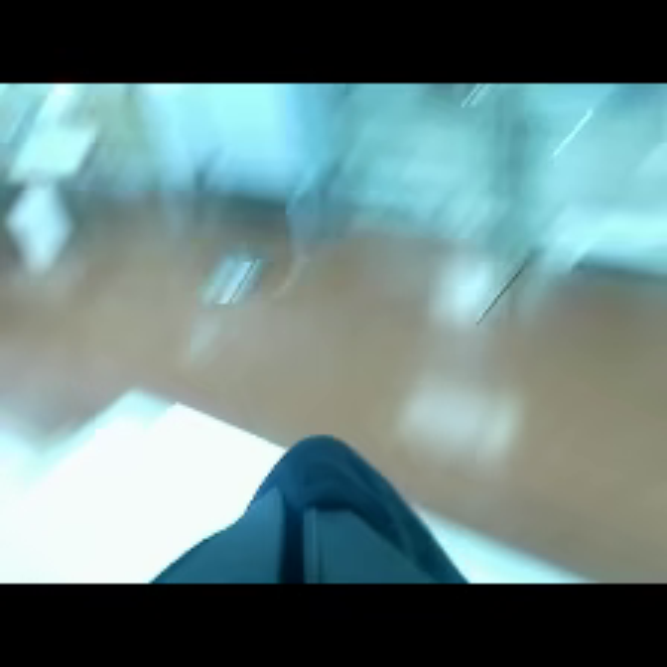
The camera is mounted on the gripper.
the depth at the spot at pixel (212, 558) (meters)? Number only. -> 0.141
